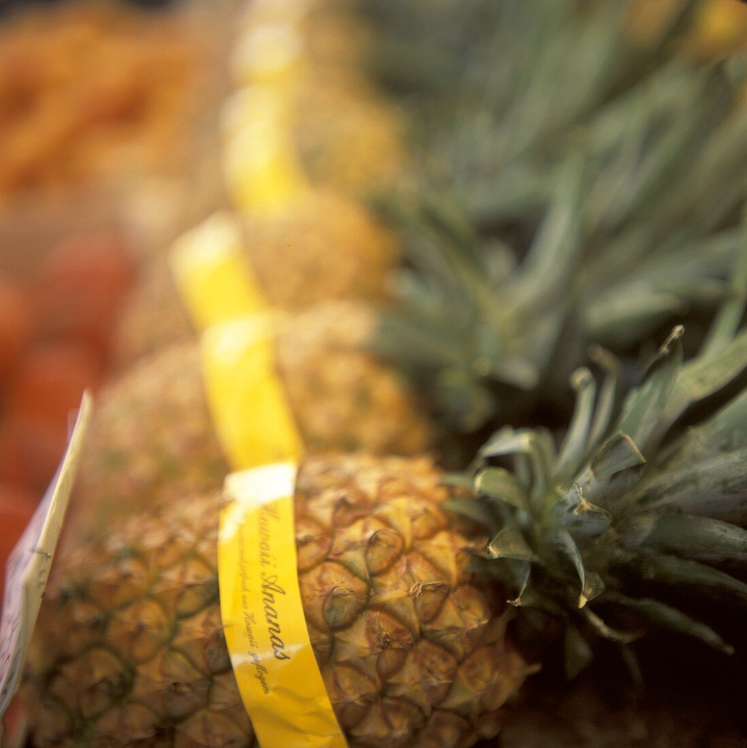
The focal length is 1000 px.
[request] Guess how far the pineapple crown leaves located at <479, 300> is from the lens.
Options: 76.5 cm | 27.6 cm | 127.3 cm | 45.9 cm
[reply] 45.9 cm
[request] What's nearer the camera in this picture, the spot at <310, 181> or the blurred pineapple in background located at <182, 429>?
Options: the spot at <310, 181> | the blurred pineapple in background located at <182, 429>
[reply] the blurred pineapple in background located at <182, 429>
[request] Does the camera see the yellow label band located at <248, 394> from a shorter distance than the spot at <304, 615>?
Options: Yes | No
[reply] No
